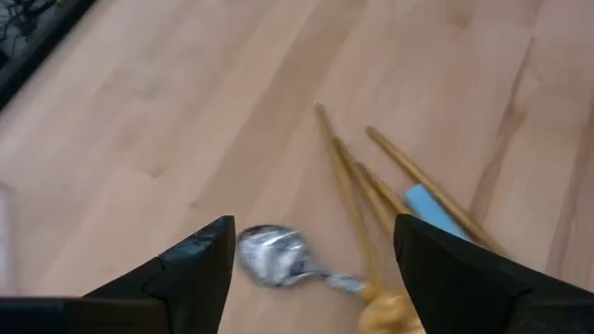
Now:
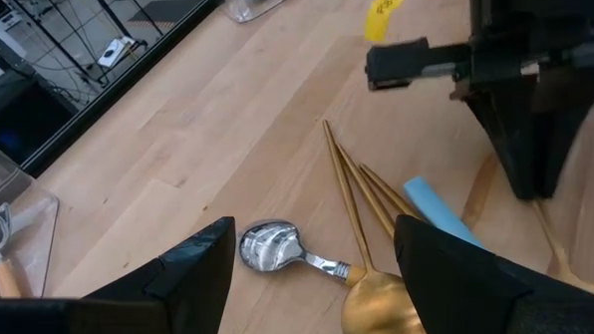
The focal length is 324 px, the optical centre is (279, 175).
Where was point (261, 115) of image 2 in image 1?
[243, 89]
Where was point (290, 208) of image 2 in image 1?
[289, 212]
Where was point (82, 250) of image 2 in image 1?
[50, 251]
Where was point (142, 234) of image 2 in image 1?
[121, 234]
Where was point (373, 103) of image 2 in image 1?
[371, 86]
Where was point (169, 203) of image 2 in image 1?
[148, 197]
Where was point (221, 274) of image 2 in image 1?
on the gripper
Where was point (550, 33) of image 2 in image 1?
moved
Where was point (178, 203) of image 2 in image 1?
[159, 198]
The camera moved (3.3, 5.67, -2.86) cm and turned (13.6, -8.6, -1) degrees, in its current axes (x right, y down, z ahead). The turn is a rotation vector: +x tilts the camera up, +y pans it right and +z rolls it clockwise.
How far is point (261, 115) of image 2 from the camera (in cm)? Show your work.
In image 1: (243, 89)
Lens distortion: small
With the camera's turn undone = (243, 89) rotated by (-13.6, 8.6, 1) degrees = (293, 168)
Parallax in y = 168 - 115 = 53 px
Pixels from centre = 168 - 175 = -7 px
Depth = (focal length * move down - pixels from centre * move ahead) / parallax = (324 * 5.67 - (-7) * (-2.86)) / 53 = (1837.08 - 20.02) / 53 = 1817.06 / 53 = 34.3 cm
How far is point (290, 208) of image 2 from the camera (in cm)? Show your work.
In image 1: (289, 212)
Lens distortion: small
With the camera's turn undone = (289, 212) rotated by (-13.6, 8.6, 1) degrees = (339, 296)
Parallax in y = 296 - 208 = 88 px
Pixels from centre = 296 - 175 = 121 px
Depth = (focal length * move down - pixels from centre * move ahead) / parallax = (324 * 5.67 - 121 * (-2.86)) / 88 = (1837.08 - (-346.06)) / 88 = 2183.14 / 88 = 24.8 cm
